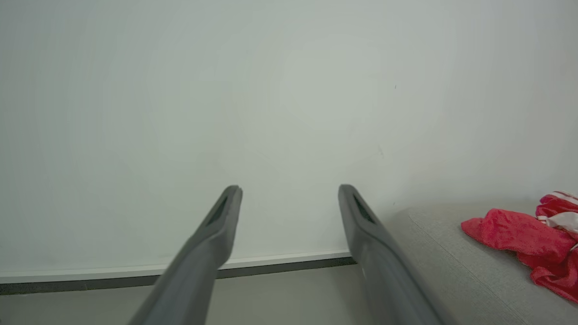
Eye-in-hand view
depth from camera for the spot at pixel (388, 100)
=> 0.606 m
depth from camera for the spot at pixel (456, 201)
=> 0.878 m
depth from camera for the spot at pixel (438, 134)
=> 0.705 m
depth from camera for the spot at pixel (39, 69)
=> 0.371 m
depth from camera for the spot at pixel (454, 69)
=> 0.622 m
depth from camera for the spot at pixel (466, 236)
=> 0.494 m
